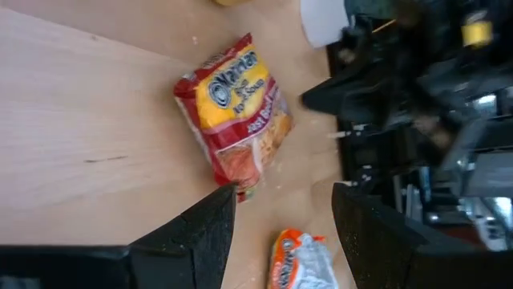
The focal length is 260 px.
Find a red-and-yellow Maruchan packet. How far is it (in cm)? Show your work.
Pixel: (232, 104)
Edge pixels: (209, 59), (263, 167)
Apparent span = sqrt((263 - 209)**2 + (167 - 59)**2) = 121 px
Real span ~ 9.6 cm
Distance from the camera = focal length * real span / apparent span = 260 * 9.6 / 121 = 20.6 cm
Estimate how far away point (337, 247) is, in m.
0.480
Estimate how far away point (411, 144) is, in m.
0.490
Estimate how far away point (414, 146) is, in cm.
48.6
